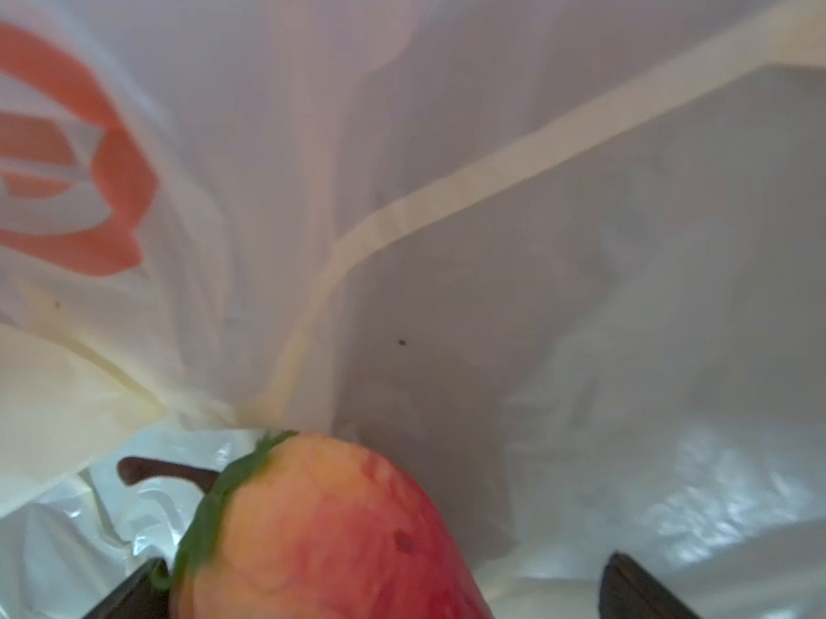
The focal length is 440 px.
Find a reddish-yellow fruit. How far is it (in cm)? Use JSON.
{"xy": [339, 594], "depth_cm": 8.3}
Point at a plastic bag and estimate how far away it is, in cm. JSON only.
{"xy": [647, 252], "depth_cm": 11.2}
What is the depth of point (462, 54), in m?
0.116
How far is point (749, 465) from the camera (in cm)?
11.2
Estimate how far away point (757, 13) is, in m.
0.105
